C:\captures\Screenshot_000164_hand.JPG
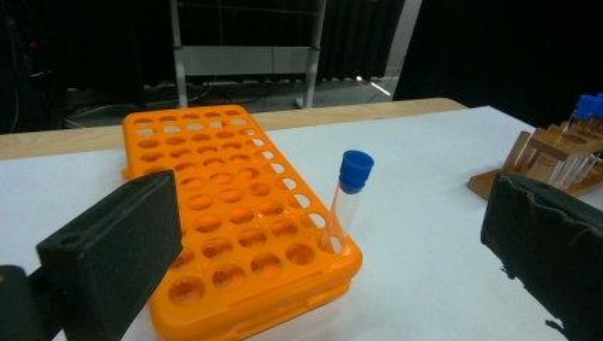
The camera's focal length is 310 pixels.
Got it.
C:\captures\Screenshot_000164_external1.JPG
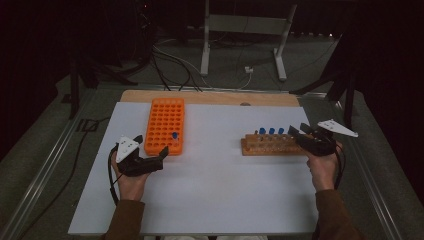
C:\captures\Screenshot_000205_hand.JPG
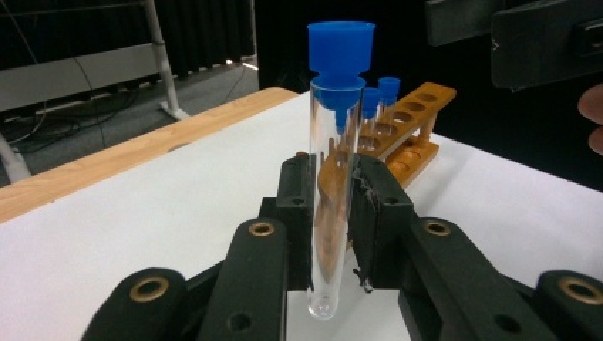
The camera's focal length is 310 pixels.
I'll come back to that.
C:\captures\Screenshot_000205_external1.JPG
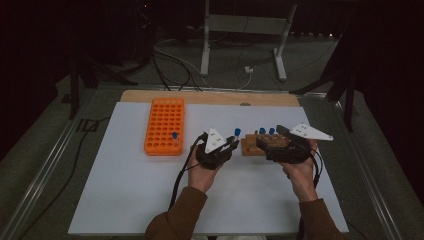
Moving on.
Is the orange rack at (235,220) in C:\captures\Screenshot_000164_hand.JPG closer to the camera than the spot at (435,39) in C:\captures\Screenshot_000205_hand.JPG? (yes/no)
No
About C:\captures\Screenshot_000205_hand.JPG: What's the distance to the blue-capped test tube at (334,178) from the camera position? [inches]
3.1
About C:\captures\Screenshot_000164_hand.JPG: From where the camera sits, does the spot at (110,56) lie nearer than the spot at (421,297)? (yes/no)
No
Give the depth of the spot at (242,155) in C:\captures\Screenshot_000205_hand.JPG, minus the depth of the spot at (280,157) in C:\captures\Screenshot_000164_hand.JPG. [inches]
3.7
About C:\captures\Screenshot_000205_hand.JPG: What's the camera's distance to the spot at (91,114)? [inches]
68.3
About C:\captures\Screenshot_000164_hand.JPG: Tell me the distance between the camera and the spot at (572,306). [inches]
2.5
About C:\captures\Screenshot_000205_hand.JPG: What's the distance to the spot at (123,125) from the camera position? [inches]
65.0
